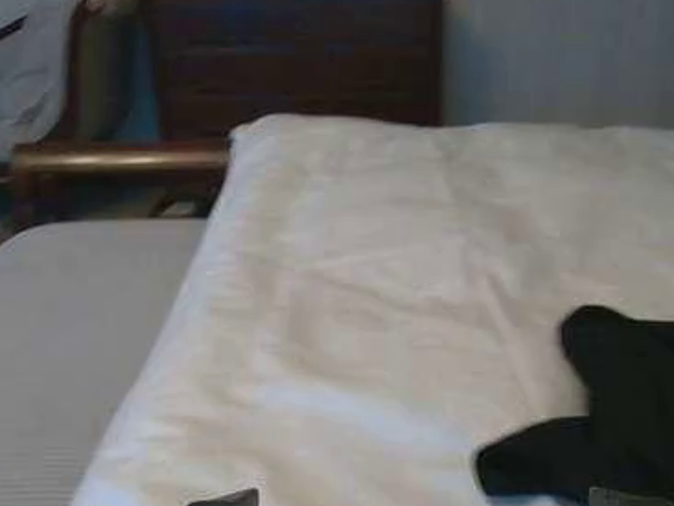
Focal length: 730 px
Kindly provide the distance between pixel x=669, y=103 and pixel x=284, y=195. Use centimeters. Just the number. 298.6
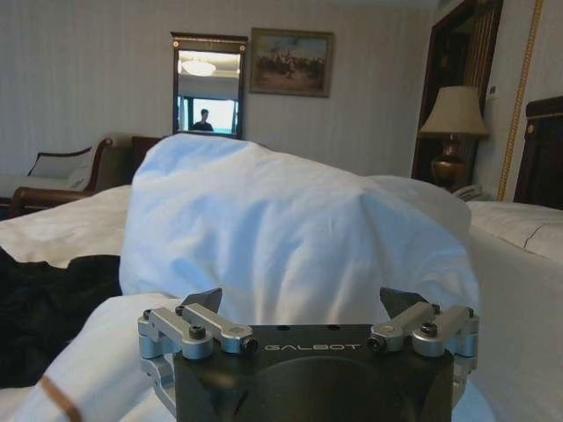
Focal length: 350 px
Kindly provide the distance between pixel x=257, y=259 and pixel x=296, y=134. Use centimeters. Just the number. 341.8
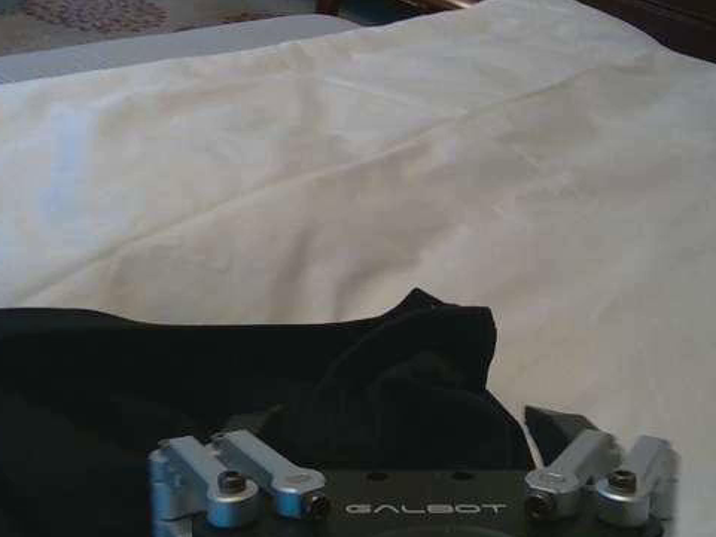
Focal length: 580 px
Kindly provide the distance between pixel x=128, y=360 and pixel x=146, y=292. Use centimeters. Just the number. 8.3
